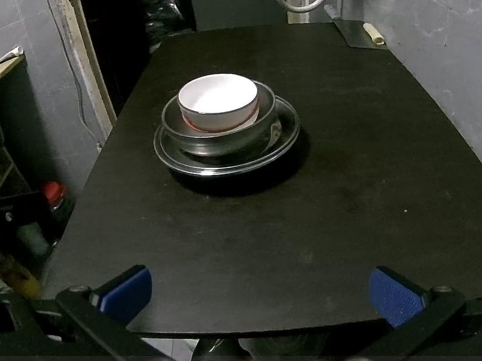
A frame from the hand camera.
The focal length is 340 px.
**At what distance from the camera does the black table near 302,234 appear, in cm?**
29.1

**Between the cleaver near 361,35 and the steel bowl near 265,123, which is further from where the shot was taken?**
cleaver

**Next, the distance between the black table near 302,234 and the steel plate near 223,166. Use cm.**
10.1

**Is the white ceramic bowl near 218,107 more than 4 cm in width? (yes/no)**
yes

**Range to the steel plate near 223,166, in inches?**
13.0

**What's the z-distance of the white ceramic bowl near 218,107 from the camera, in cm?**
33.0

